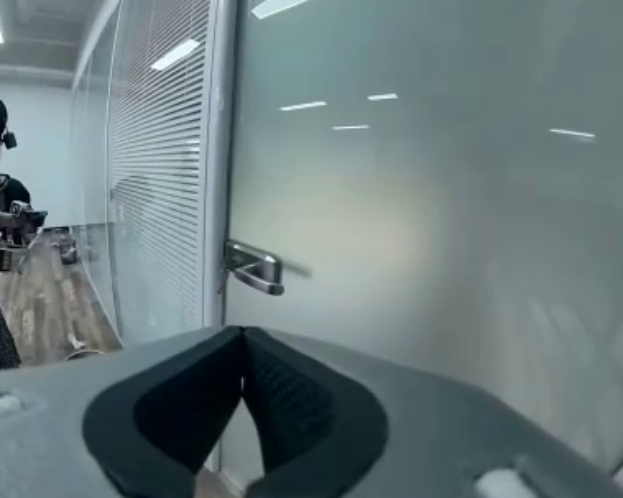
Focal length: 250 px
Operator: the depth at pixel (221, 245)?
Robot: 0.582 metres
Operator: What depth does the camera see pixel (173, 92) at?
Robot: 0.565 metres
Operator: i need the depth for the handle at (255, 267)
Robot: 0.529 metres
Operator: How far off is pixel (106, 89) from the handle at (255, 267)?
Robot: 1.606 metres
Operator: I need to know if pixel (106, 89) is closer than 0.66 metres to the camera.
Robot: No
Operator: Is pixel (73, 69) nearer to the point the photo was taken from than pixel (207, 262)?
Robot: No
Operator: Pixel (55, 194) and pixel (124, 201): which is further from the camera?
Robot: Pixel (55, 194)
